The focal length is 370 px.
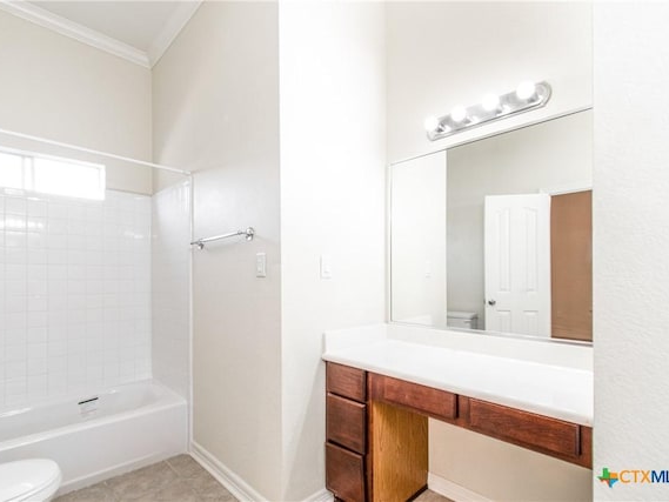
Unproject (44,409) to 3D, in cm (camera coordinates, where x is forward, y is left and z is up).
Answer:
(240, 193, -106)

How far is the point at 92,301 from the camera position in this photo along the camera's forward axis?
8.76ft

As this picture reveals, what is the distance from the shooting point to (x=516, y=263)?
176 centimetres

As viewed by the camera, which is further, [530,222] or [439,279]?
[439,279]

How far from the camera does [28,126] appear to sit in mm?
2454

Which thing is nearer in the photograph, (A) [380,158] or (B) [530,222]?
(B) [530,222]

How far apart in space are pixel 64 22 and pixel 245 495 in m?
3.30

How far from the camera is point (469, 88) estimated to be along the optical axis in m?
1.89

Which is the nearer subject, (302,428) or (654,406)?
(654,406)

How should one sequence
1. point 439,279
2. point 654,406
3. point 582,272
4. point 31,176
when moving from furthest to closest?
point 31,176 → point 439,279 → point 582,272 → point 654,406

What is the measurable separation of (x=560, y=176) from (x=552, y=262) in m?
0.37

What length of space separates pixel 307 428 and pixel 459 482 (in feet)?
2.73

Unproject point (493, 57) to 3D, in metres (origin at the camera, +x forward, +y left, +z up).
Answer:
(1.81, -0.76, 0.94)

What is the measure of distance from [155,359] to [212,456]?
1.04m

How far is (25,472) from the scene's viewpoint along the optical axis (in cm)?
151

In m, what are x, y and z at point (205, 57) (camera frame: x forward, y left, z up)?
(2.30, 0.81, 1.22)

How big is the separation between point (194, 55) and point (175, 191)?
3.01 feet

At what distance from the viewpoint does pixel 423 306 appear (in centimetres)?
209

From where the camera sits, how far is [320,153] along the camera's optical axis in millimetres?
1884

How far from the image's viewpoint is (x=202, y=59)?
91.4 inches

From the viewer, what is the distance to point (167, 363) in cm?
269

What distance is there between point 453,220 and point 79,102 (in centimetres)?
277

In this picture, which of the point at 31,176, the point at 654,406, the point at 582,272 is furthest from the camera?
the point at 31,176
